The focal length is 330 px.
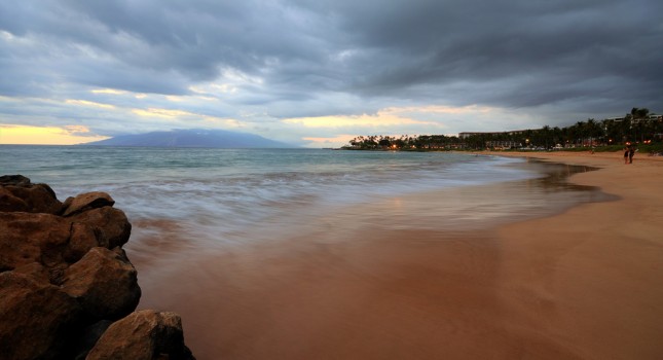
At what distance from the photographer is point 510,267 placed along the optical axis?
17.0 ft

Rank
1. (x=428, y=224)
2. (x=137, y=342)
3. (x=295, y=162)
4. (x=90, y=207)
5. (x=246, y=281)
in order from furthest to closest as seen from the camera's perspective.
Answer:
(x=295, y=162) > (x=428, y=224) > (x=90, y=207) > (x=246, y=281) > (x=137, y=342)

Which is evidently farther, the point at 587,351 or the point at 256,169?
the point at 256,169

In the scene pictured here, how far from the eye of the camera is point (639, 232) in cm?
702

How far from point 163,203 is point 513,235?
11.9 meters

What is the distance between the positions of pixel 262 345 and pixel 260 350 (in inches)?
3.5

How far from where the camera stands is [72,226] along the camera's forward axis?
4578 millimetres

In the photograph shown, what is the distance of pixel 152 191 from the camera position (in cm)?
1630

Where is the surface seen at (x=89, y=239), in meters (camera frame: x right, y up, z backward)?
(-3.36, -0.82, -4.57)

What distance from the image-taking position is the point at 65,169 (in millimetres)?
32531

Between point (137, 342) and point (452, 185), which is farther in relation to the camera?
point (452, 185)

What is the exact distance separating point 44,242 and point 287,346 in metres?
3.44

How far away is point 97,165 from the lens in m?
38.9

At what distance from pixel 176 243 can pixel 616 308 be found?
7.49 metres

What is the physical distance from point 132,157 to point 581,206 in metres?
67.4

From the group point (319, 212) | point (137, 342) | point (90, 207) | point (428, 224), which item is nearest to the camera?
point (137, 342)

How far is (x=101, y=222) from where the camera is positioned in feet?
18.0

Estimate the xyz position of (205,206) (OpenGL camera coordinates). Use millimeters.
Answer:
(-4627, -959, -12031)

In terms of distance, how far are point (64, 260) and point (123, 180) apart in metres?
21.3

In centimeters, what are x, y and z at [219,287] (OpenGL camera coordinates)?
(-163, -156, -478)

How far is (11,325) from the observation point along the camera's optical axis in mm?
2648

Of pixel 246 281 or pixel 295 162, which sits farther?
pixel 295 162

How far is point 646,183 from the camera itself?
17.0 metres
